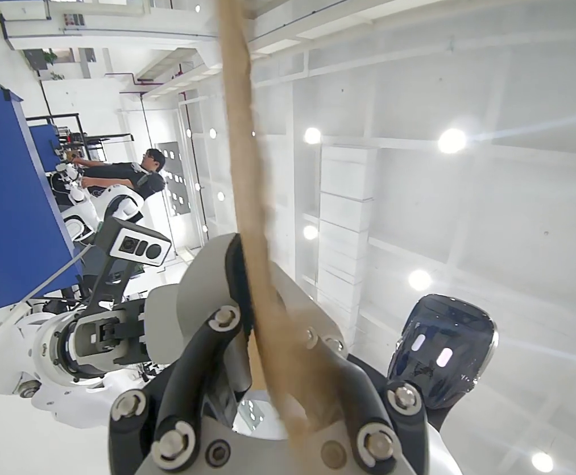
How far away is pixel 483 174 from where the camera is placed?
3.479m

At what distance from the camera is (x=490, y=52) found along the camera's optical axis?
3.143 meters

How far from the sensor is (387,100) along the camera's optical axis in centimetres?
432.1

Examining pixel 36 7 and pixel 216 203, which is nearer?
pixel 36 7

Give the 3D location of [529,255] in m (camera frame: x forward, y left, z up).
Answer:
(3.204, -2.868, -0.206)

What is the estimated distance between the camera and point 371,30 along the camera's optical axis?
4078mm

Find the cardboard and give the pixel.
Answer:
(239,127)

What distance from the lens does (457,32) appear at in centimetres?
334.2

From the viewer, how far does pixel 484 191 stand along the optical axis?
3495mm

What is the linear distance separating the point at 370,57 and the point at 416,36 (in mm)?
740

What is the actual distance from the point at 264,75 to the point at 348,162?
2907 millimetres

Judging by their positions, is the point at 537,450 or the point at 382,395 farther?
the point at 537,450

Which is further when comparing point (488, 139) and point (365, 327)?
point (365, 327)

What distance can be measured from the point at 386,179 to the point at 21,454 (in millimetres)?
5392

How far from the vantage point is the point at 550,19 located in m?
2.610

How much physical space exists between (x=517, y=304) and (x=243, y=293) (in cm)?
446.1

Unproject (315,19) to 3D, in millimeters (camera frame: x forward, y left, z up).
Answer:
(4234, -404, 3248)

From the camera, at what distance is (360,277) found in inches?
221.71
